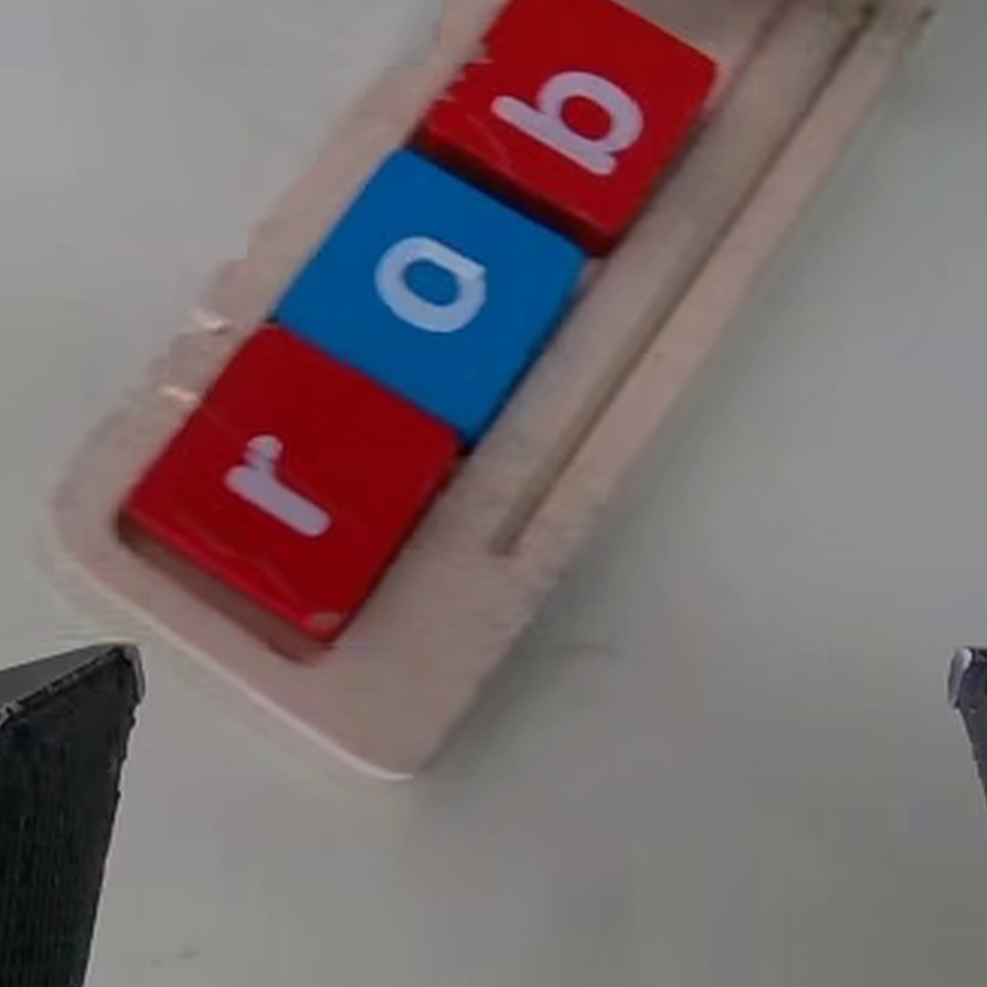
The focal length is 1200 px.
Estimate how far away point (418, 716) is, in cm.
14.7
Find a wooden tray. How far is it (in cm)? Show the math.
Pixel: (807, 40)
Endpoints: (357, 108), (711, 351)
Span in the image = sqrt((711 - 357)**2 + (351 - 108)**2) = 429 px
Physical span ~ 6.0 cm
Depth = focal length * physical span / span in the image = 1200 * 6.0 / 429 = 16.8 cm
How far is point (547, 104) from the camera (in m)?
0.160
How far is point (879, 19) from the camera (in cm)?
17.5
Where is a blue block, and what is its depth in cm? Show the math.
Pixel: (436, 288)
Endpoints: (336, 228), (537, 351)
Span in the image = sqrt((537 - 336)**2 + (351 - 228)**2) = 236 px
Physical span ~ 3.1 cm
Depth = focal length * physical span / span in the image = 1200 * 3.1 / 236 = 15.8 cm
